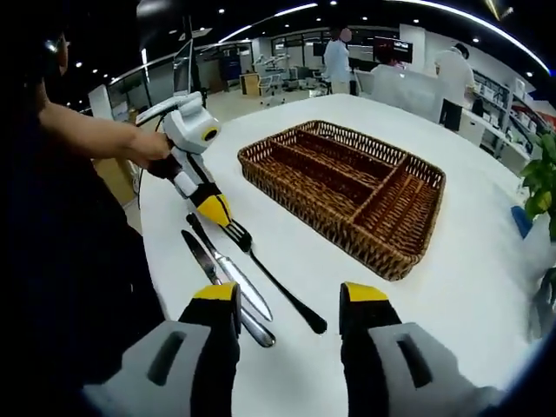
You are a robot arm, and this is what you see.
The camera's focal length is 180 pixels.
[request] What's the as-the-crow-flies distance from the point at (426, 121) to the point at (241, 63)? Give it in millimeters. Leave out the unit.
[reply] 6318
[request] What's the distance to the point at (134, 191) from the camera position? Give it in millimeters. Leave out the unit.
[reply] 1552
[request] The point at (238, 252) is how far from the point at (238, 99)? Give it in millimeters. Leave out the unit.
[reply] 5134
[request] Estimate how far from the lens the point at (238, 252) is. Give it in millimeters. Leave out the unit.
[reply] 243
